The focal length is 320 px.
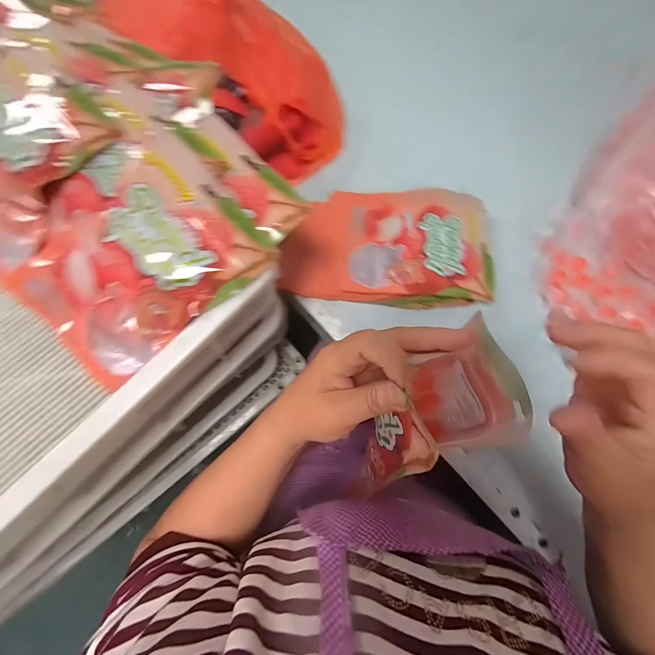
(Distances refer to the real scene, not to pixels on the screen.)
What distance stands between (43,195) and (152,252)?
13.3 cm

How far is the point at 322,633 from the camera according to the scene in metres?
0.165

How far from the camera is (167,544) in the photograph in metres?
0.268

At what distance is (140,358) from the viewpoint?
1.000 ft

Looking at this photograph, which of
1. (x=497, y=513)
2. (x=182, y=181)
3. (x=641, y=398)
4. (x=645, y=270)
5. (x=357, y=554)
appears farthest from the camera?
(x=645, y=270)

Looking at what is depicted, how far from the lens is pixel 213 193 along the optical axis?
0.939 ft

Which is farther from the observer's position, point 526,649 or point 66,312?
point 66,312

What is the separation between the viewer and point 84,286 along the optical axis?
0.287 m

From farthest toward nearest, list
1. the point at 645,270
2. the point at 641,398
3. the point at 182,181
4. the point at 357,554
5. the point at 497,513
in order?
the point at 645,270 → the point at 497,513 → the point at 182,181 → the point at 357,554 → the point at 641,398

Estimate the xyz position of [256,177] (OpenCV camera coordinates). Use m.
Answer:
(-0.069, -0.145, 0.307)

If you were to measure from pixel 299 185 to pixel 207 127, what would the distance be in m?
0.211

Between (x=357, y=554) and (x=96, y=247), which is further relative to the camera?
(x=96, y=247)

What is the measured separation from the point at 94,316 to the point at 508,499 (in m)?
0.489

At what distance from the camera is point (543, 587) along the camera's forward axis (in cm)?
22.0

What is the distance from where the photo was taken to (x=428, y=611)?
0.644 feet

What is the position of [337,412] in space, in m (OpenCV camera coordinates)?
(0.007, 0.055, 0.205)

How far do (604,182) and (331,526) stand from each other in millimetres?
587

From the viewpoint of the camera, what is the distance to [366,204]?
48.9 centimetres

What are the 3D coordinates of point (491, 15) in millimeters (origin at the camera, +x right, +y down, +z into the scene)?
(338, -641, 652)

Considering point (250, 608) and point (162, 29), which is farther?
point (162, 29)

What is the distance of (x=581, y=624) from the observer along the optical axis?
0.663 feet

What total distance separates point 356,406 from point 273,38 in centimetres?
55.3

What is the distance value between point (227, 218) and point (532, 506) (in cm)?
46.3
